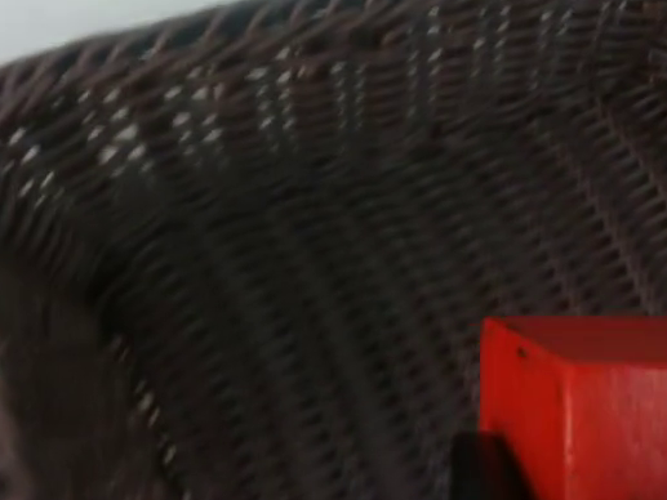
What's the camera's distance to the red cube at (x=634, y=440)? Use inches. Leave out the unit.
3.3
Based on this photo, what's the distance between the point at (x=585, y=365) and the red cube at (x=634, y=440)? Use inches. Leave out the unit.
0.4
Checking: how far is the point at (x=341, y=30) from the point at (x=52, y=233)? Use inches. Leave out the unit.
3.8
